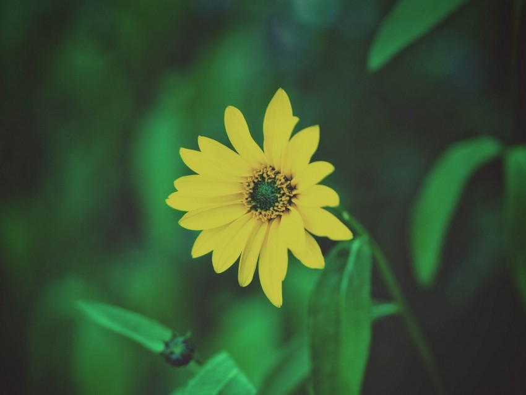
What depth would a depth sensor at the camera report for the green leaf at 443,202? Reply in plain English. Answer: Along the camera's viewing axis, the green leaf at 443,202 is 25.3 cm out.
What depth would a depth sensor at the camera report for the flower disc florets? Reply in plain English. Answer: Along the camera's viewing axis, the flower disc florets is 19.3 cm out.
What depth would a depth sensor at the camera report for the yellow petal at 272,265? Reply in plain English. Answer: Along the camera's viewing axis, the yellow petal at 272,265 is 18.0 cm out.
